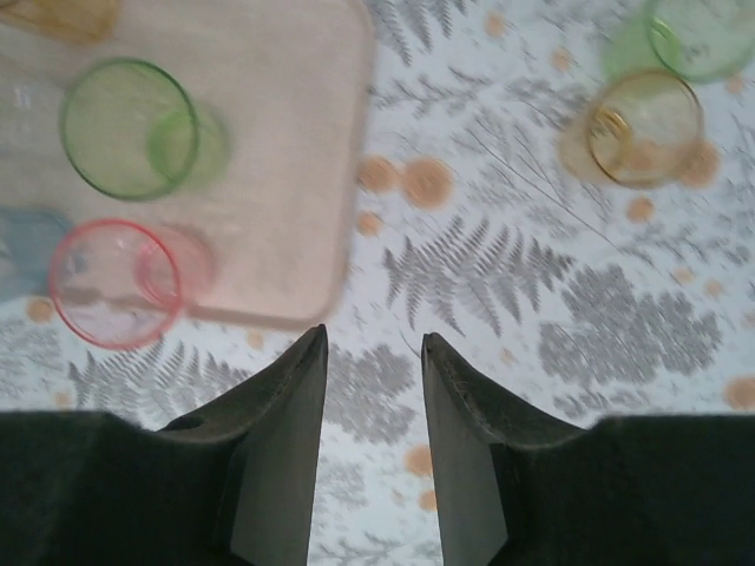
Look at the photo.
how far is the hand from the green translucent plastic tumbler @ (701, 40) at the finger tips
Measure in inches. Number only.
=> 15.2
If the gripper were to line up with the pale pink-beige rectangular tray @ (281, 65), would it shift left or right?
=> left
What's the forward offset of the pale pink-beige rectangular tray @ (281, 65) from the fingertips along the tool axis, in inches? Number only.
=> 10.9
